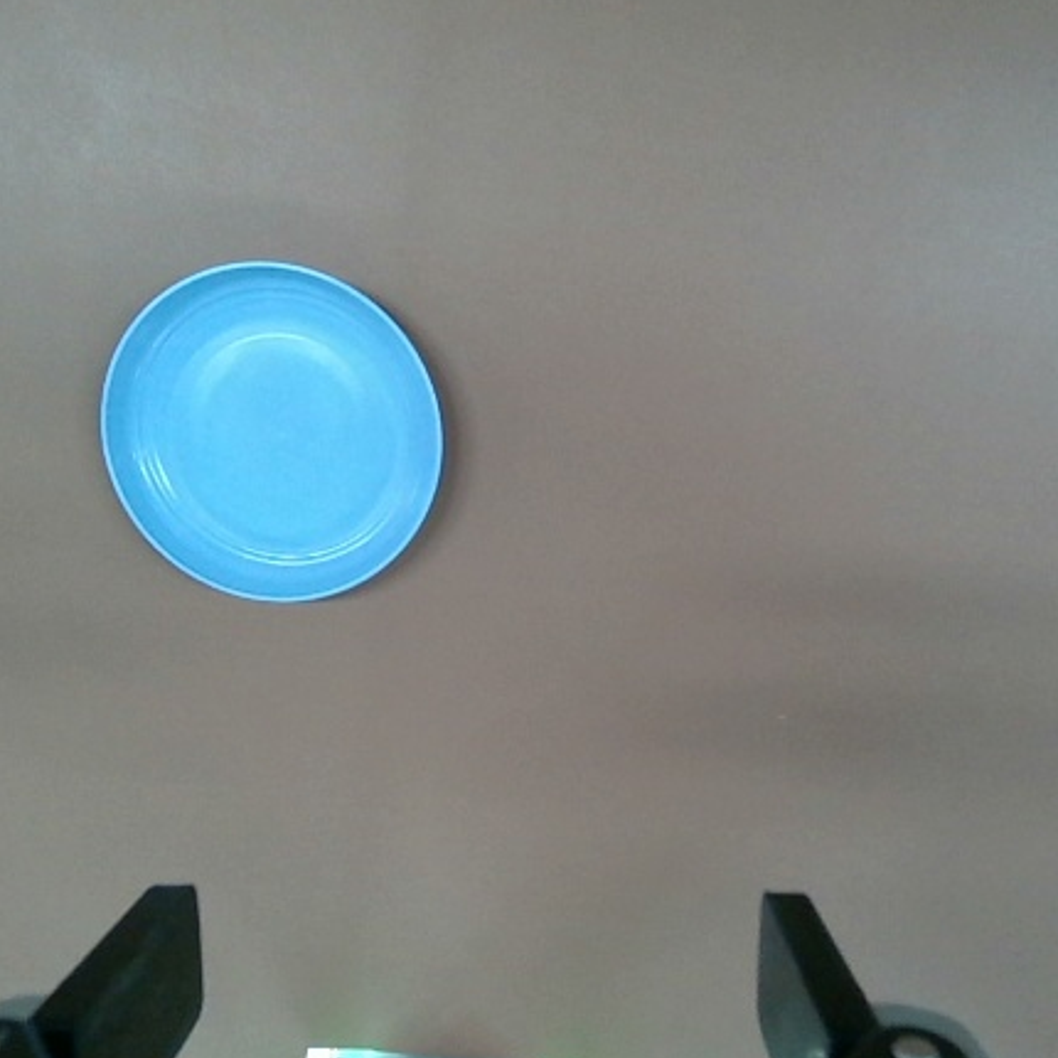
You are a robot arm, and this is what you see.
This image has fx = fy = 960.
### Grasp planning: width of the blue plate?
That'd be about 197 mm.

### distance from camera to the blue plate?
566 mm or so.

